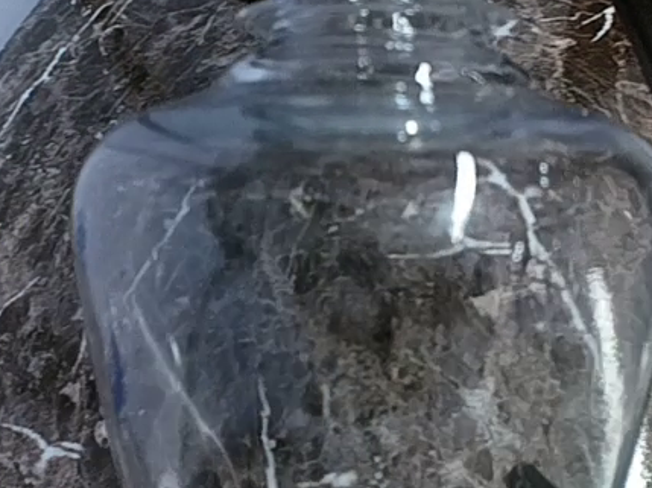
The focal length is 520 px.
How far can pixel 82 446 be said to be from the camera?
0.854 feet

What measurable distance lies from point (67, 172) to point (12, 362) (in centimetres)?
16.0

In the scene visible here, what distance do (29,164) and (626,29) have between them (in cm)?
51.1

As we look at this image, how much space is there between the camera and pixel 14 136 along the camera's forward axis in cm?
43.9

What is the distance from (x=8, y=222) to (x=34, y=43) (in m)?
0.30

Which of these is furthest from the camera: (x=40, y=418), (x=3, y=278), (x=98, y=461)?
(x=3, y=278)

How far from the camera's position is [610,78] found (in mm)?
312

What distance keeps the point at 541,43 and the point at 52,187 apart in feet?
1.30

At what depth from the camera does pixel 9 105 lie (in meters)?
0.47

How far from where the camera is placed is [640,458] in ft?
0.64

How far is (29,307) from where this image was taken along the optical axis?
32.1 cm

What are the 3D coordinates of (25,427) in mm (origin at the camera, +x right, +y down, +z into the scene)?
(-186, 115, 273)

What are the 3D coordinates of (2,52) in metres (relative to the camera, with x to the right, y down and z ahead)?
(-0.427, -0.241, 0.560)

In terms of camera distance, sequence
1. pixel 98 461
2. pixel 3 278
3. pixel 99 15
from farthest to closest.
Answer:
pixel 99 15 → pixel 3 278 → pixel 98 461

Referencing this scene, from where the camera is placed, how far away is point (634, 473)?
19.1 centimetres

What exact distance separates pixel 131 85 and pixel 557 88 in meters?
0.35

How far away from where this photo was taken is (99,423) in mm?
266

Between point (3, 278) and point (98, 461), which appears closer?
point (98, 461)

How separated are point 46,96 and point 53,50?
0.299 ft

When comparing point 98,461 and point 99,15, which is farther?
point 99,15

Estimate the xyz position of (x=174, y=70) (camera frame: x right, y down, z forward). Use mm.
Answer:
(-133, -148, 423)

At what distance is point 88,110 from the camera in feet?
1.39
